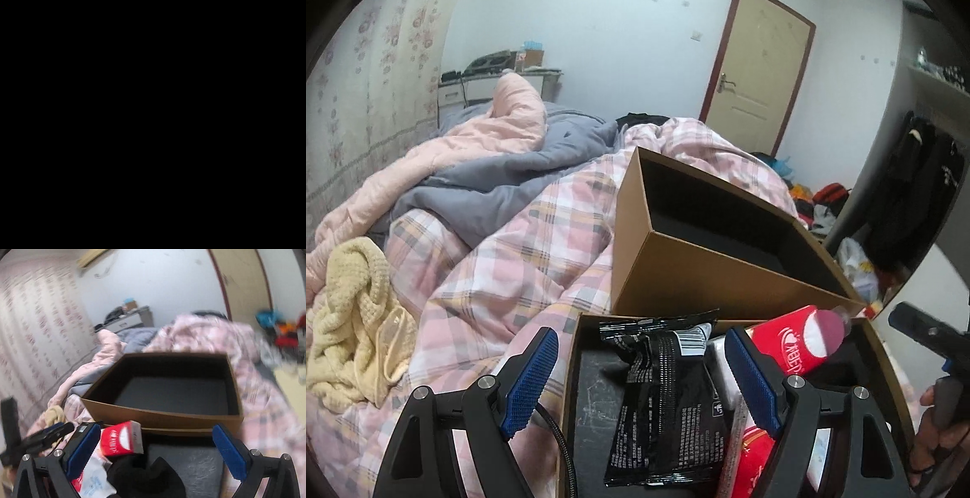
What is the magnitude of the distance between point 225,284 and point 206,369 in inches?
77.82

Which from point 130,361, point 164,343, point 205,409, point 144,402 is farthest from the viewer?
point 164,343

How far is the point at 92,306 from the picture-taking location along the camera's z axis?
2146 millimetres

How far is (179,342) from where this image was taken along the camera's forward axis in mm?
499

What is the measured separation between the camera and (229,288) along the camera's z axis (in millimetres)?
1471

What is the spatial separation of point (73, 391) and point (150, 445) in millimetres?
461

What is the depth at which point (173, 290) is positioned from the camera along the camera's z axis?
174.8 centimetres

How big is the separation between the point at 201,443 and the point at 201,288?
6.901 ft

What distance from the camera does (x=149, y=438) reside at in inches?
8.18

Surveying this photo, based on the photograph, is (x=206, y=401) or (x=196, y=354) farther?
(x=196, y=354)

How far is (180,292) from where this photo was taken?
174.1cm

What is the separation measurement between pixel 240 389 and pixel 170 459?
0.667 feet

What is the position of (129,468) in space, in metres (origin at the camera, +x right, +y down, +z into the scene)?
(-0.030, 0.117, 0.134)

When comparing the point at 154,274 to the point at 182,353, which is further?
the point at 154,274

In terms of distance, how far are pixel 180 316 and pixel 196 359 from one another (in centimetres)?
32.9

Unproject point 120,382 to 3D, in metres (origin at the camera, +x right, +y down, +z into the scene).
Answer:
(-0.098, 0.024, 0.388)

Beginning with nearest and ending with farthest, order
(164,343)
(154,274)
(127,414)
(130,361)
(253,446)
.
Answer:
(253,446), (127,414), (130,361), (164,343), (154,274)

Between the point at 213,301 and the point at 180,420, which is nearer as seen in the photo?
the point at 180,420

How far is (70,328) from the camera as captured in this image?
1576 mm

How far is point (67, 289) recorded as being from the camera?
1.481 m

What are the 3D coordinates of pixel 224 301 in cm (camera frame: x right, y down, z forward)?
(106.7, -112.3, 160.3)

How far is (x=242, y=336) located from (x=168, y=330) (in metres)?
0.341

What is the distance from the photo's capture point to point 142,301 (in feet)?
6.394
